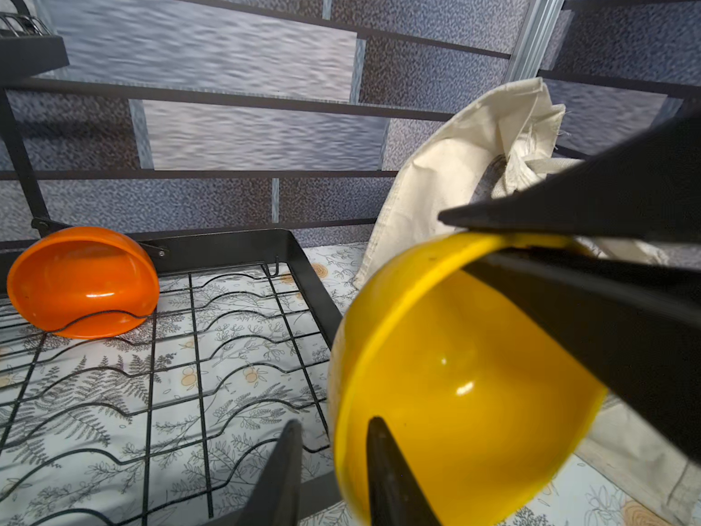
Looking at this photo, what's the depth of the surface at (382, 193), in cm? No need to be exact.
~56 cm.
Does the surface at (554, 409) fall at a range of less than 6.9 cm from the camera?
No.
farther from camera: the surface at (448, 34) than the surface at (184, 91)?
Yes.
Depth check: is the surface at (386, 321) in front of the surface at (123, 113) from the camera's point of view?
Yes.
